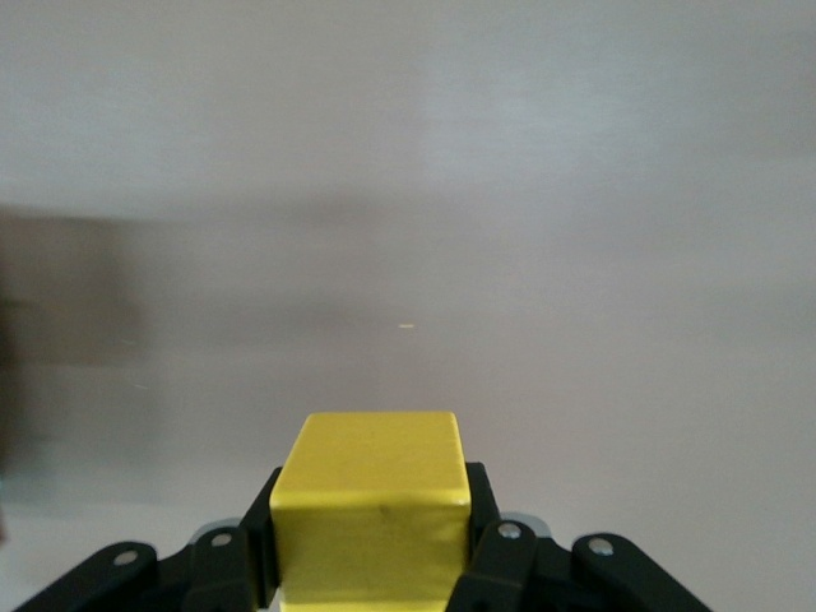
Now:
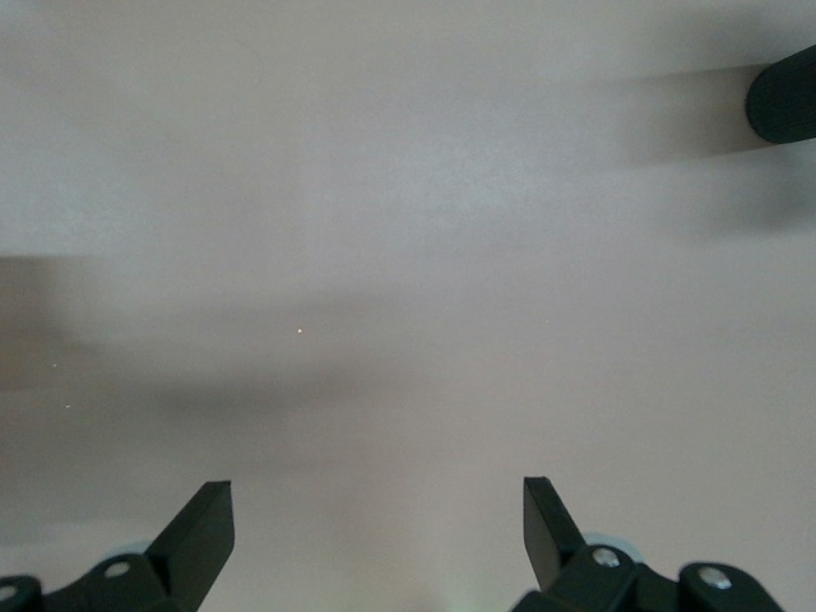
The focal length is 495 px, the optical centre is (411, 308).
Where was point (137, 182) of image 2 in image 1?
[223, 136]
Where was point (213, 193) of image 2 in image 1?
[315, 154]
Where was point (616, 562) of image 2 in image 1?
on the gripper
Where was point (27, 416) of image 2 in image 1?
[98, 393]
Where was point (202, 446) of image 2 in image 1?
[285, 441]
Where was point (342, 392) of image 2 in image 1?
[448, 397]
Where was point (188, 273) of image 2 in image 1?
[279, 250]
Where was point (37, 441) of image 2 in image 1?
[109, 420]
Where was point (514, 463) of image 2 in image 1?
[635, 489]
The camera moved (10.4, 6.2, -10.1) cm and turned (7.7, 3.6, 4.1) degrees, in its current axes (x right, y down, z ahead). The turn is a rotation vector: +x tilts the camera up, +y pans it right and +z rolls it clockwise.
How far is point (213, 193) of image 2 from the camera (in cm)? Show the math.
Match in image 1: (315, 154)
Lens distortion: small
Corrected for the turn = (315, 154) rotated by (-7.7, -3.6, -4.1) degrees = (277, 231)
Shift in x = 277 - 213 = 64 px
Pixels from centre = 277 - 411 = -134 px
Depth = (focal length × move right - pixels from centre × move ahead) / shift = (495 × 10.4 - (-134) × (-10.1)) / 64 = (5148 - 1353.4) / 64 = 3794.6 / 64 = 59.3 cm
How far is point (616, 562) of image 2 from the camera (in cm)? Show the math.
Match in image 1: it moves with the camera, so can't triangulate
Depth ≈ 10.2 cm
